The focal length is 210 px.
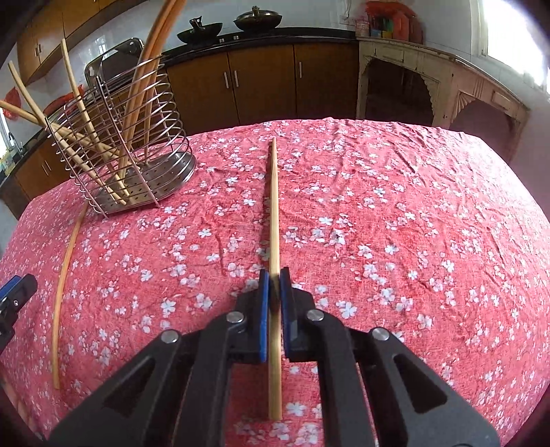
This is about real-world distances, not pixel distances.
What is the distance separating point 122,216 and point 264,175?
155 mm

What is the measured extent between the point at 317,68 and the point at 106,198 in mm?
1259

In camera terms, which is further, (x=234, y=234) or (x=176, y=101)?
(x=176, y=101)

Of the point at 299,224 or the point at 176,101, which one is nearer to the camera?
the point at 299,224

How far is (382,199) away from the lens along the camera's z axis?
0.550ft

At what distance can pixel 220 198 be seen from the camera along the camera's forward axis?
7.14 inches

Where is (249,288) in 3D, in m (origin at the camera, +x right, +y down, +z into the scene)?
(-0.015, 0.039, 0.126)

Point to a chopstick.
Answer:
(274, 213)

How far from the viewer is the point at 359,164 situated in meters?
0.20

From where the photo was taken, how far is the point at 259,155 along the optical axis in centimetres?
22.2

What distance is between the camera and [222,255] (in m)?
0.14

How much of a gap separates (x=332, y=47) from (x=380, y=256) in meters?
1.29

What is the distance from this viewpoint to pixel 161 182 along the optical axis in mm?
194

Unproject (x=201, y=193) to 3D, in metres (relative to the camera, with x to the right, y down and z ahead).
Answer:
(-0.068, -0.029, 0.189)

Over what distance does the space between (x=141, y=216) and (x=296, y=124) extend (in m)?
0.23

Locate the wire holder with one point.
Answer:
(124, 162)

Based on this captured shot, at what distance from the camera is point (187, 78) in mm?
926

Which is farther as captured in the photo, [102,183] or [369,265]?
[102,183]

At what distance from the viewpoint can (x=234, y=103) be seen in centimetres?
110.5
